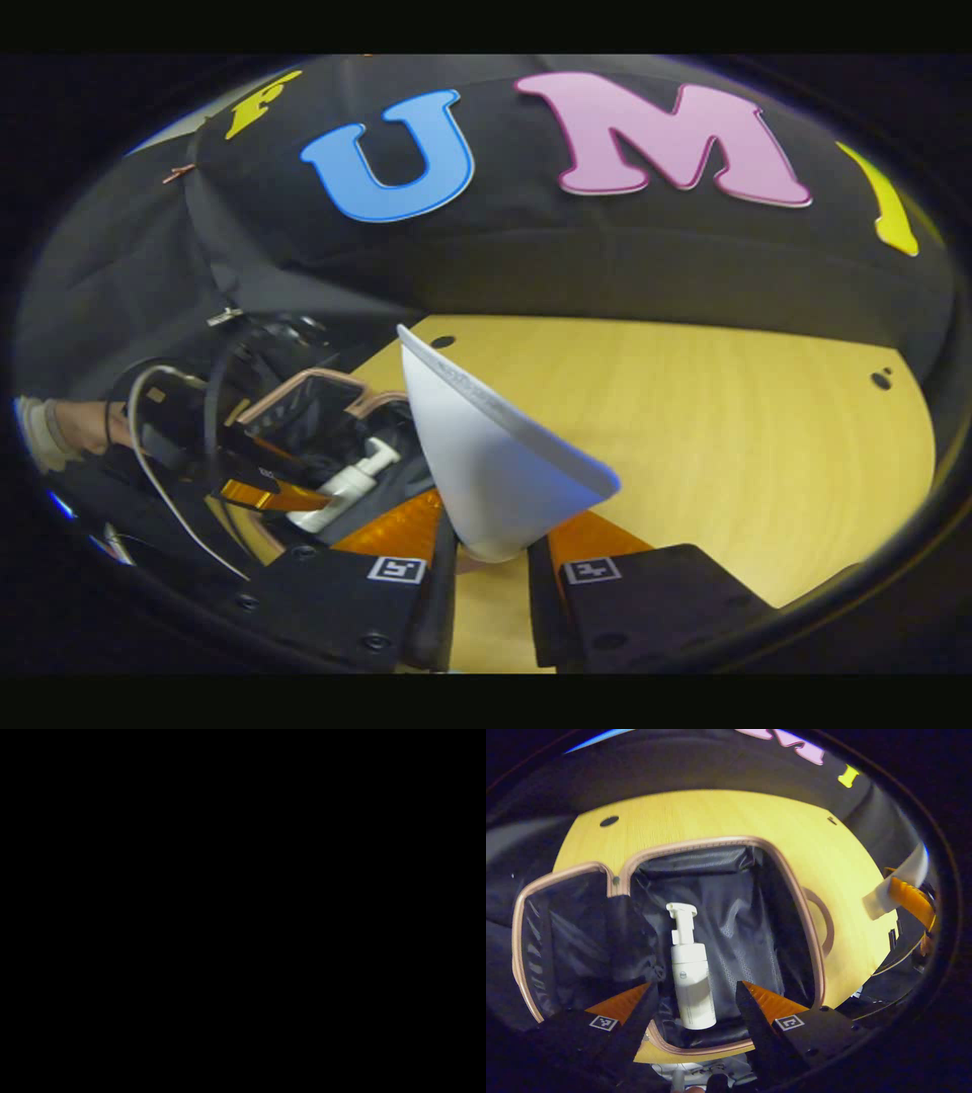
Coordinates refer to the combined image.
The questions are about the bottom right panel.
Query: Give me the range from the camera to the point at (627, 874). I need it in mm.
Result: 172 mm
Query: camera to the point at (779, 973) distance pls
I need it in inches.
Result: 8.9 in
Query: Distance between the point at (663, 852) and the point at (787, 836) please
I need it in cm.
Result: 32.7 cm
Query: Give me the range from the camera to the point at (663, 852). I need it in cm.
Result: 18.7 cm
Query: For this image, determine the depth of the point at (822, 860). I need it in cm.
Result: 36.7 cm
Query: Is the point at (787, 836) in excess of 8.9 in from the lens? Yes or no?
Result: Yes
